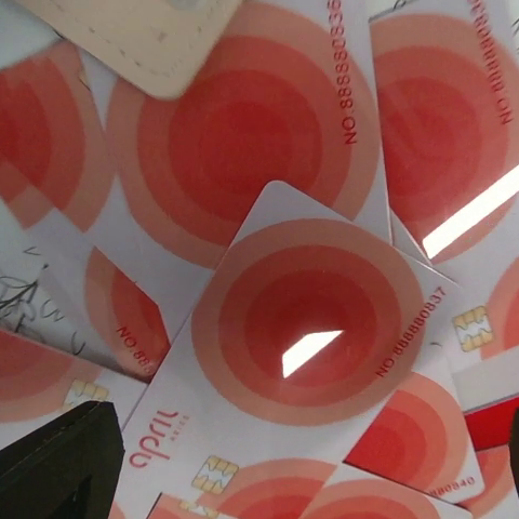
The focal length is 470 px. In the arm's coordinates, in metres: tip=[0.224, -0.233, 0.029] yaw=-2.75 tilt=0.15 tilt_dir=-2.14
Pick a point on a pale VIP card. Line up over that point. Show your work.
Pale VIP card: at (318, 314)
Going straight down, the gripper lands at: (307, 370)
Gap right in the image: about 0.003 m
Gap up in the image: about 0.015 m
Image right, in the arm's axes = (cos(yaw), sin(yaw)) = (cos(-2.75), sin(-2.75)) = (-0.924, -0.382)
Image up, in the arm's axes = (-sin(yaw), cos(yaw)) = (0.382, -0.924)
Move = gap right * image right + gap up * image up = 0.003 * (-0.924, -0.382) + 0.015 * (0.382, -0.924) = (0.003, -0.015) m
Target = tip + move = (0.224, -0.233) + (0.003, -0.015) = (0.227, -0.248) m
Length of the move = sqrt(0.003^2 + (-0.015)^2) = 0.015 m
Lined up before the move (within 0.02 m)? 0.015 < 0.02, so yes
